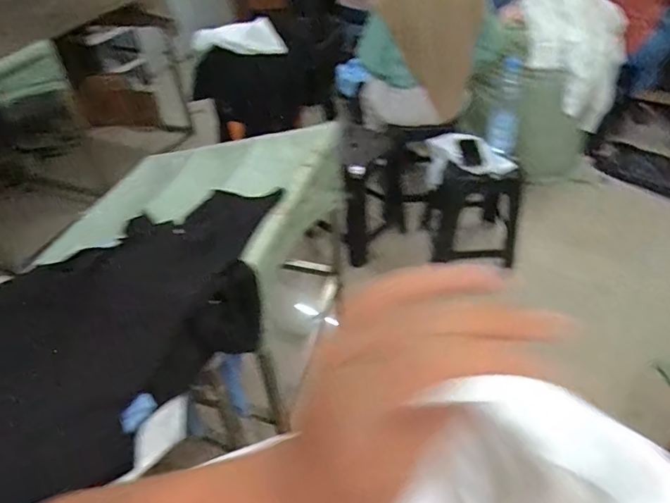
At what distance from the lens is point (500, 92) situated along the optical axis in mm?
1581

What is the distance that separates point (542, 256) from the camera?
215.1cm

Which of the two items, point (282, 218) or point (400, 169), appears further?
point (400, 169)

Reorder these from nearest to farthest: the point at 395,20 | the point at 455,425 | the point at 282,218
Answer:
the point at 455,425 < the point at 282,218 < the point at 395,20

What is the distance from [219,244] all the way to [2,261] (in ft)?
4.617

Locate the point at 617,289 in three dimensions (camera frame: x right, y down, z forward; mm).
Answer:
(1221, 163, 2061)

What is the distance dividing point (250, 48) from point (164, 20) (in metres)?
0.949

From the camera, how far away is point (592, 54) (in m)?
1.911

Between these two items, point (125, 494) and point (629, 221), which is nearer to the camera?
point (125, 494)

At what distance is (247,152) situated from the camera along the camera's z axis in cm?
131.8

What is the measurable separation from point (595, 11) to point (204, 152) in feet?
5.212

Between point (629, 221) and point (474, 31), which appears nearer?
point (474, 31)

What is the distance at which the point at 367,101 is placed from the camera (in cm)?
227.3

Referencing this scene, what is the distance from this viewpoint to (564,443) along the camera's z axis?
0.144 metres

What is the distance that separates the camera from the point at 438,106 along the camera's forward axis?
1.952 m

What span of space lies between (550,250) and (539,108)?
0.680 m

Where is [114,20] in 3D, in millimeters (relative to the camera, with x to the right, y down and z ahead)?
(-1040, -1090, 2247)

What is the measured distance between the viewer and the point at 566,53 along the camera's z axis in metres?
1.878

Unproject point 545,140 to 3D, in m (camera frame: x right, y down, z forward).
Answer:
(0.826, -0.435, 1.869)

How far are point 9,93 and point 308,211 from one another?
4.209 feet

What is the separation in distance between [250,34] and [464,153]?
942 mm

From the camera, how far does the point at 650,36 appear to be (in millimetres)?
2207

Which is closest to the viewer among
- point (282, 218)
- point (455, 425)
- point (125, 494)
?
point (455, 425)
